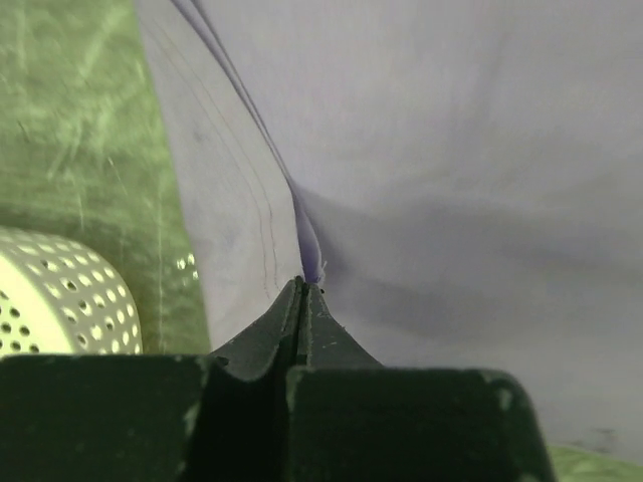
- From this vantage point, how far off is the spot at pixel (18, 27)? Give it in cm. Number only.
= 20.7
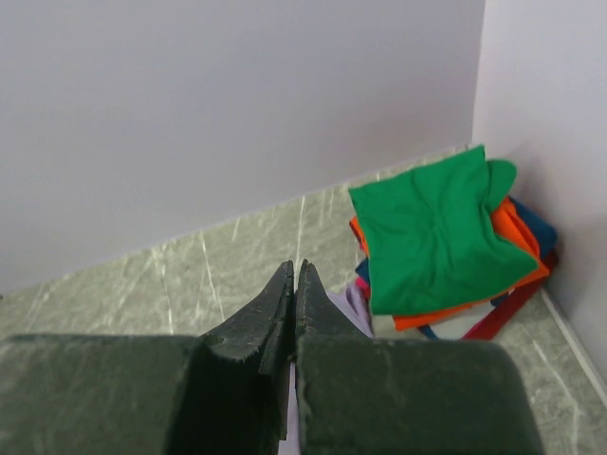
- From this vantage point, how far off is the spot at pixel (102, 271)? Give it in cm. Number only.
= 84.6
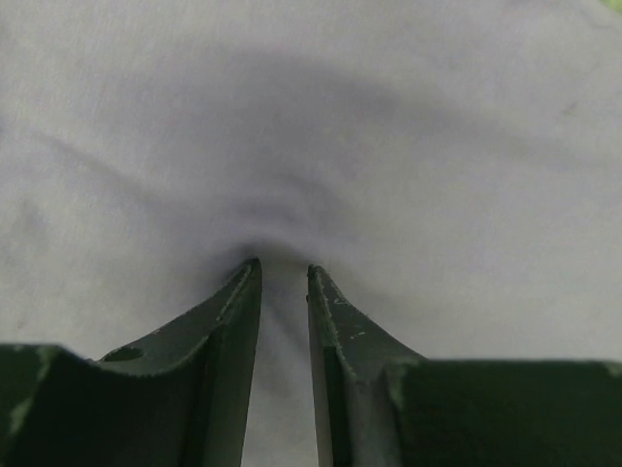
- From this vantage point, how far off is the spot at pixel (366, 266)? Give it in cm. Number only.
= 16.4
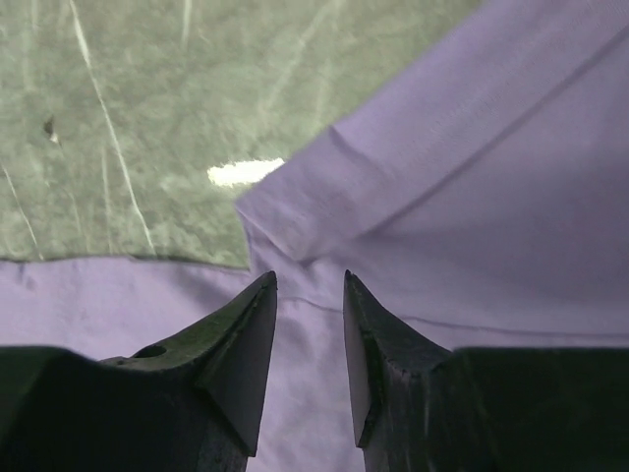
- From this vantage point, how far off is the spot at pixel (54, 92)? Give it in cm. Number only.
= 21.9
